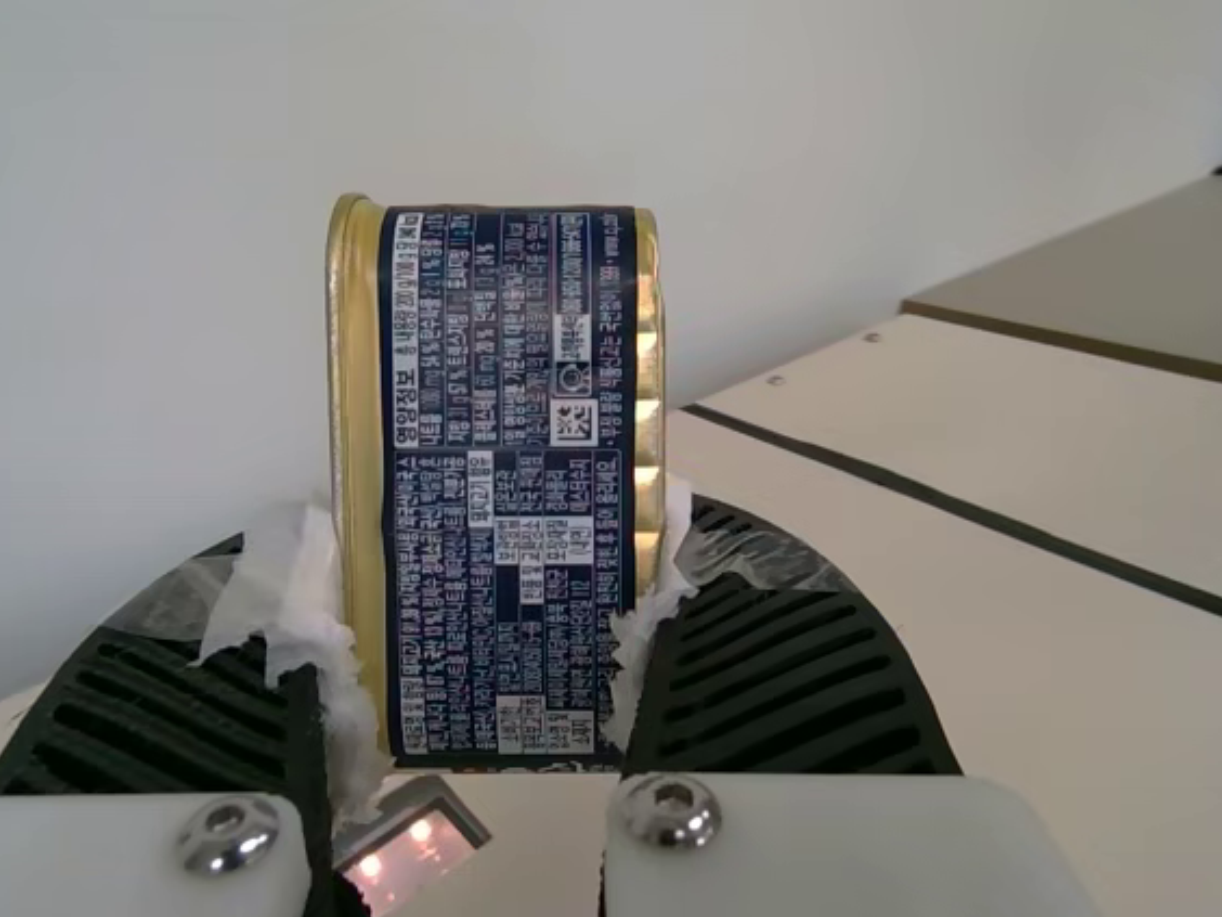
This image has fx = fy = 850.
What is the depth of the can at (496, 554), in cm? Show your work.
Actual span ≈ 7.6 cm
Edge pixels: (496, 209), (496, 768)
Span in pixels = 768 − 209 = 559 px
Depth = focal length × actual span ÷ span in pixels = 850 × 7.6 ÷ 559 = 11.6 cm
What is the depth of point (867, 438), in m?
0.626
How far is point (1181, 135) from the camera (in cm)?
113.3
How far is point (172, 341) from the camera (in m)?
0.494
